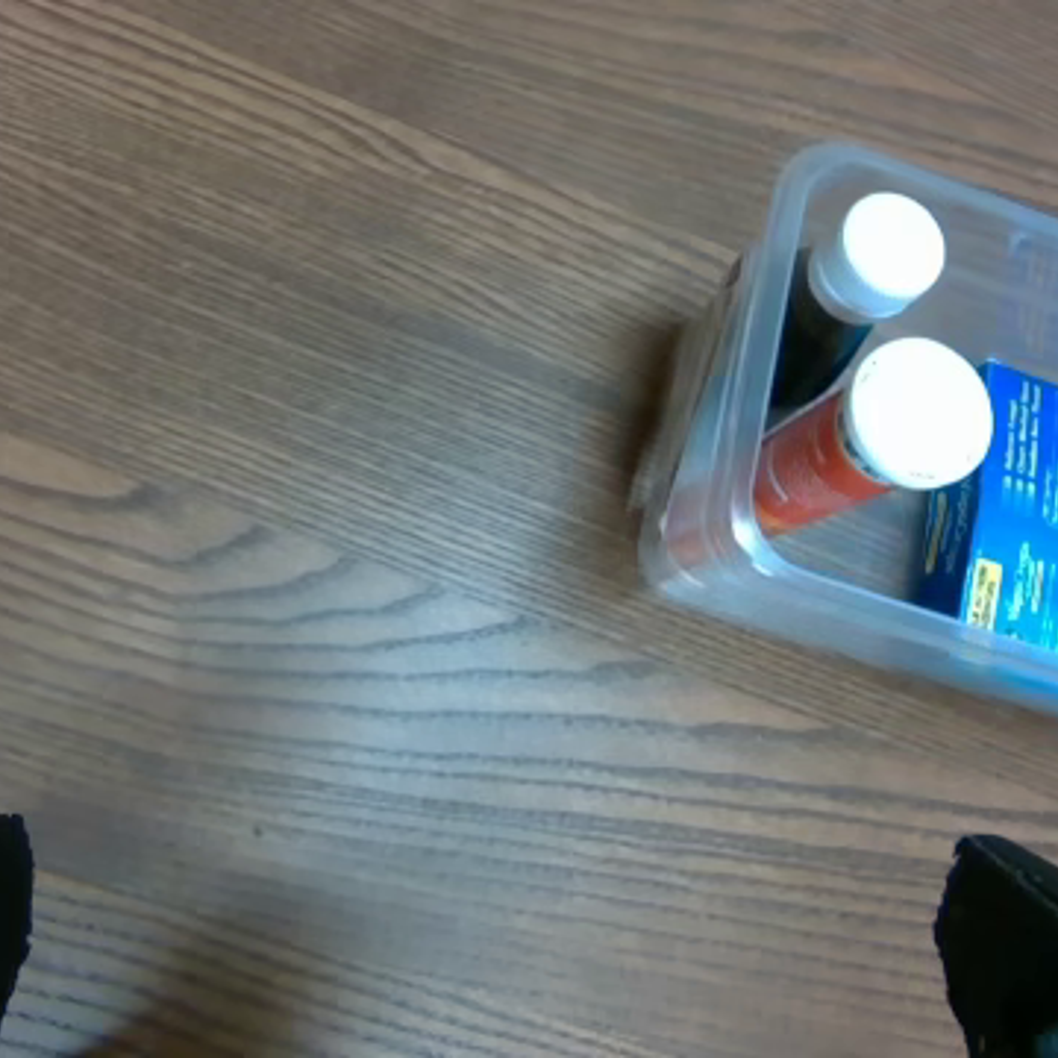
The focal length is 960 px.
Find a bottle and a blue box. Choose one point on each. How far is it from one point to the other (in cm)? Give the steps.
Bottle: pixel (894, 436), depth ≈ 20.6 cm
Blue box: pixel (1044, 530), depth ≈ 33.3 cm
Gap across the image ≈ 11.0 cm
Depth gap = 33.3 − 20.6 = 12.7 cm
Straight-line distance = √(gap across the image² + depth gap²) = √(11.0² + 12.7²) = 16.8 cm
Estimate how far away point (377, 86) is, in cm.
35.5
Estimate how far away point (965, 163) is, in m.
0.404
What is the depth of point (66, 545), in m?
0.303
